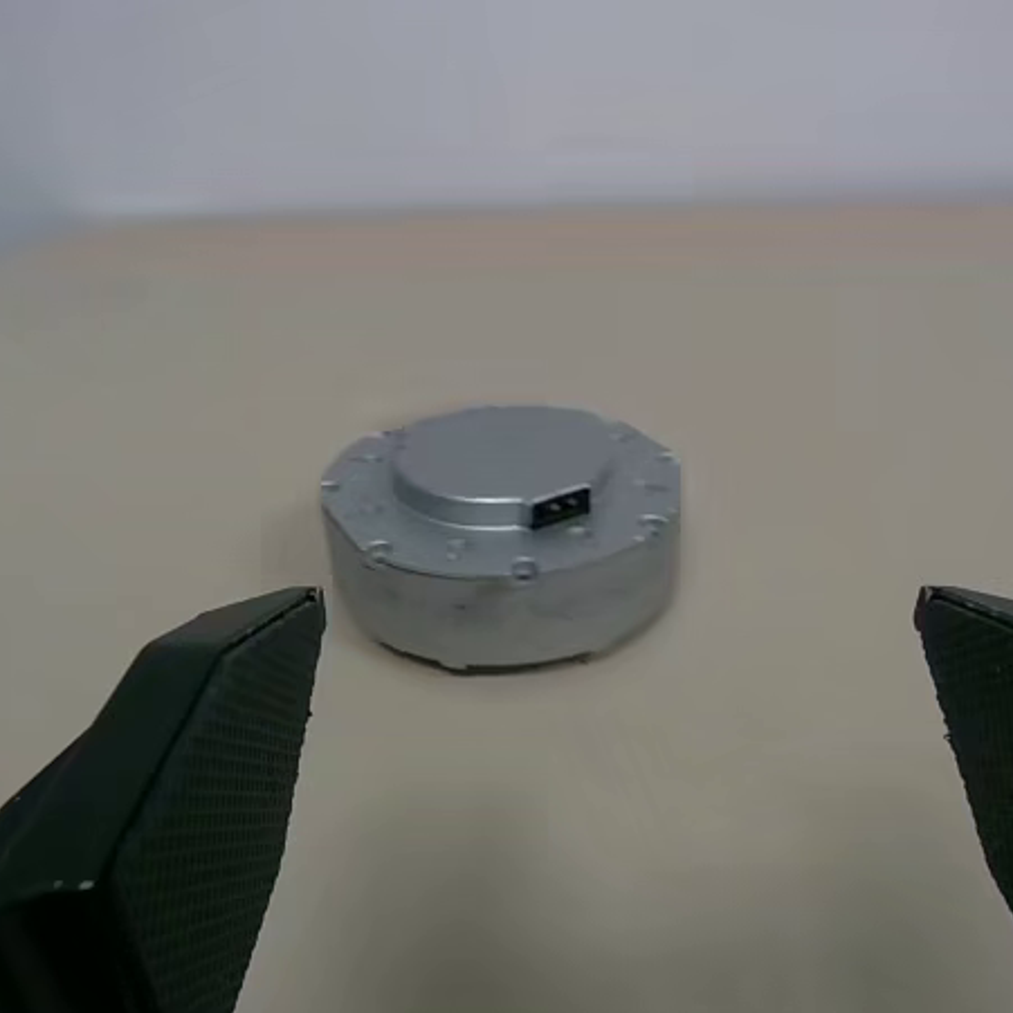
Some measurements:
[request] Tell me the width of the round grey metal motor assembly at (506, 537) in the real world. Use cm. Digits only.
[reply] 7.9
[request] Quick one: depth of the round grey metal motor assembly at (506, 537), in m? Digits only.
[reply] 0.190
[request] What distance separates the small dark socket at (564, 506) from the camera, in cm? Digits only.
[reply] 19.4
